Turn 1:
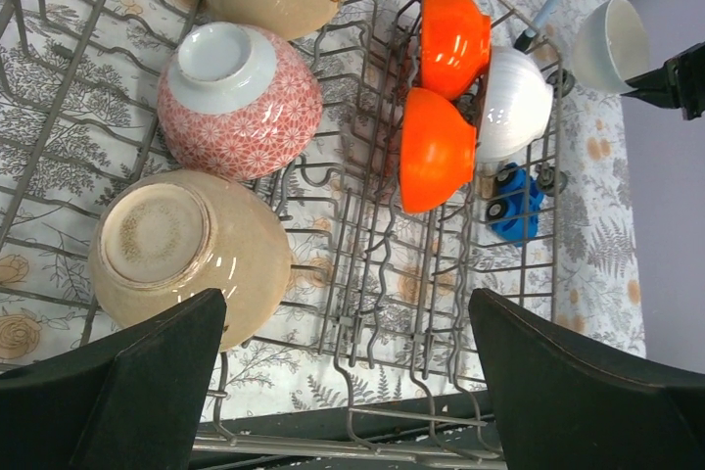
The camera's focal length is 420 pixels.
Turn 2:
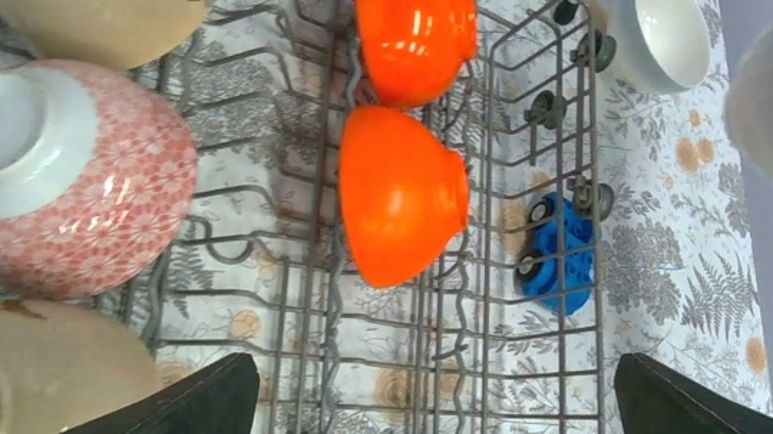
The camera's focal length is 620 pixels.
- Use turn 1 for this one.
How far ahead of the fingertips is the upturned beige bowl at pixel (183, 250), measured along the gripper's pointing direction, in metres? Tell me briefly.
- 0.050 meters in the pointing direction.
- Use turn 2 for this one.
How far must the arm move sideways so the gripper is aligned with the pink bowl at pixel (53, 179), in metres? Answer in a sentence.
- My estimate is 0.156 meters left.
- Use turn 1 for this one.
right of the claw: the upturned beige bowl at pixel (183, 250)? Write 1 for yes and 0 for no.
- 0
